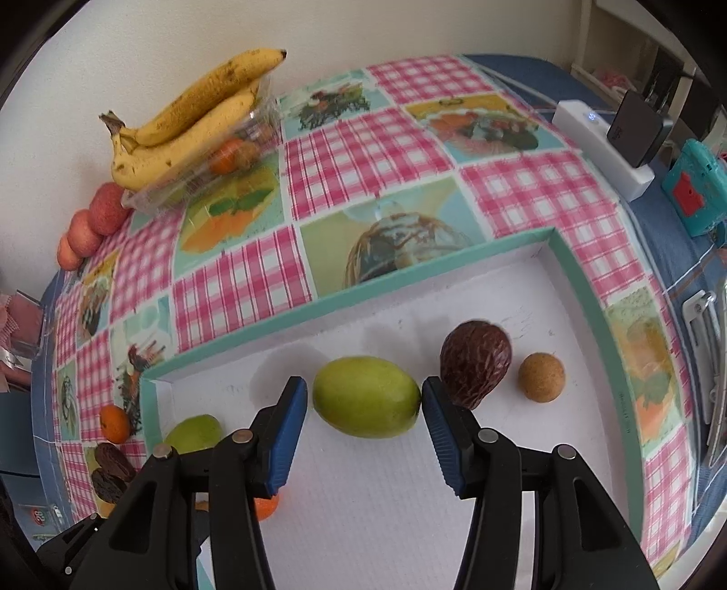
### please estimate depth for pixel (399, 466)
0.132 metres

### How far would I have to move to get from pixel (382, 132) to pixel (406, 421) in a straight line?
0.224 metres

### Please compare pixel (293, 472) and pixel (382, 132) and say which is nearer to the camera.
Pixel (293, 472)

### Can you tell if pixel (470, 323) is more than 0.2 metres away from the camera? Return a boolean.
False

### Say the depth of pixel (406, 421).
0.108 metres

